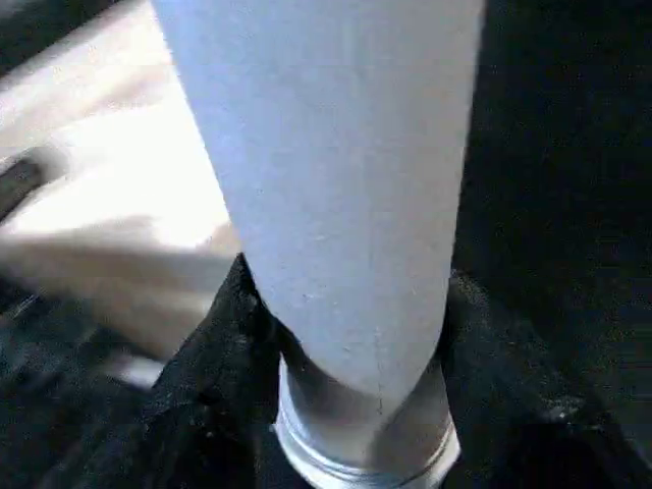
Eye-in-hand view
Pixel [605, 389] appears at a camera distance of 6 in.
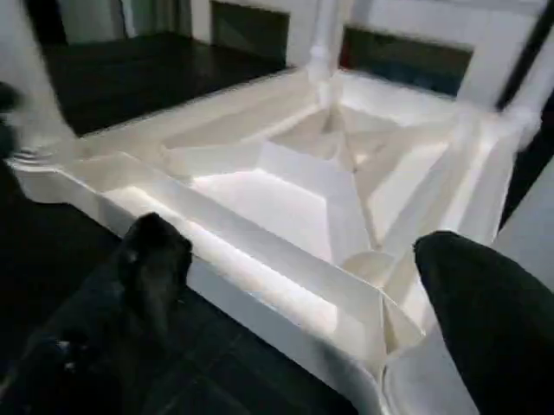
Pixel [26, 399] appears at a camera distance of 2 in.
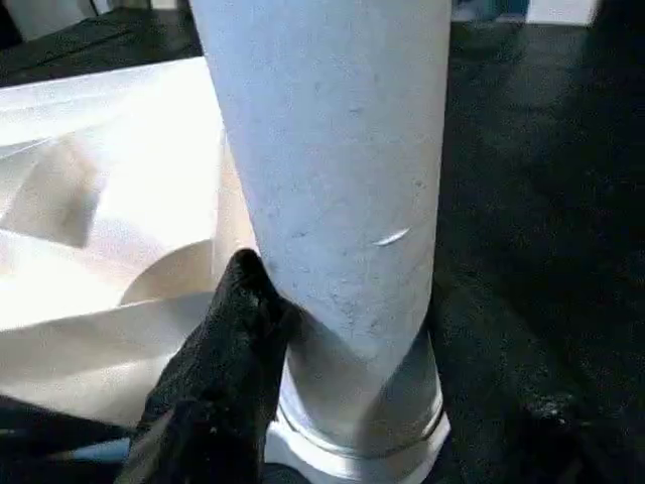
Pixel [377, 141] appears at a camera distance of 3 in.
